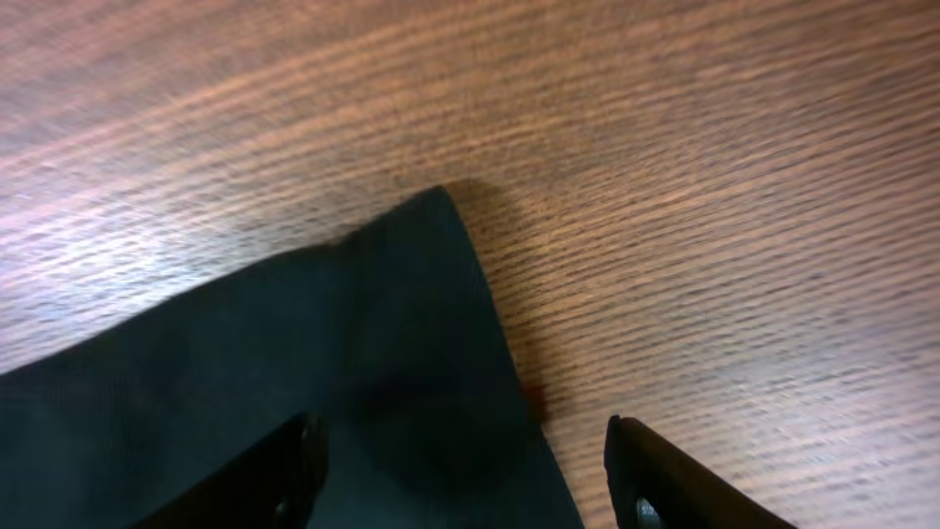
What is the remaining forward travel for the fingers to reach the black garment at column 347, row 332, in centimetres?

2.0 centimetres.

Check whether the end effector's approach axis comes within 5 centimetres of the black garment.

Yes.

